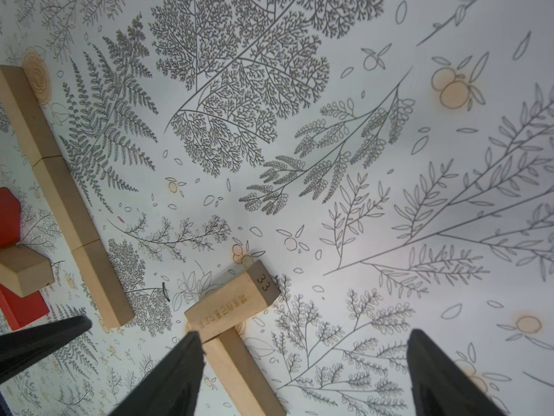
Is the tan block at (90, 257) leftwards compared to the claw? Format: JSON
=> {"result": true}
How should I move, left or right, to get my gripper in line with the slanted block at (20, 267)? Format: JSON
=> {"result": "left"}
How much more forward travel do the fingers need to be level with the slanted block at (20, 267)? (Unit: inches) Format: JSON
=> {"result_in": 6.2}
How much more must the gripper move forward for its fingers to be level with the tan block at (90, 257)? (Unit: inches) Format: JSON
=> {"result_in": 4.8}
